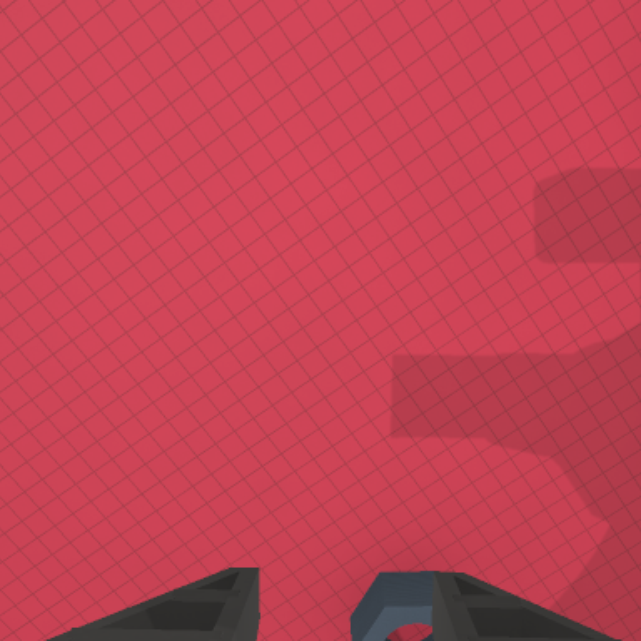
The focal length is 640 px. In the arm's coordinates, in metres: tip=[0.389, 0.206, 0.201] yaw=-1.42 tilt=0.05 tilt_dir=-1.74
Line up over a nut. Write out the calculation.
Nut: at (393, 605)
Spot straight below the gripper: (330, 349)
Gap right in the picture: about 0.022 m
Gap up in the picture: about -0.086 m
Picture right, in the arm's axes = (cos(yaw), sin(yaw)) = (cos(-1.42), sin(-1.42)) = (0.150, -0.989)
Picture up, in the arm's axes = (-sin(yaw), cos(yaw)) = (0.989, 0.150)
Move = gap right * picture right + gap up * picture up = 0.022 * (0.150, -0.989) + (-0.086) * (0.989, 0.150) = (-0.082, -0.035) m
Goal = tip + move = (0.389, 0.206) + (-0.082, -0.035) = (0.307, 0.171) m
Distance to move = sqrt((-0.082)^2 + (-0.035)^2) = 0.089 m
Lined up before moving (within 0.02 m)? 0.089 >= 0.02, so no
